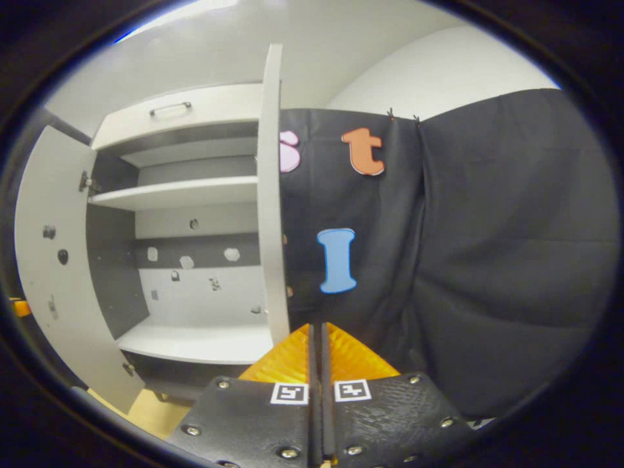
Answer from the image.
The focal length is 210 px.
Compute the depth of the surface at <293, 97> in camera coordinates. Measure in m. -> 1.94 metres.
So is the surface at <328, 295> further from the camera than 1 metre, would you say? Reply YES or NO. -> NO.
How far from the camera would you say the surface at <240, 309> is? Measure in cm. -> 61 centimetres.
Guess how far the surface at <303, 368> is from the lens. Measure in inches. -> 3 inches.
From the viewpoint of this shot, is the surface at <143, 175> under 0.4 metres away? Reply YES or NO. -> NO.
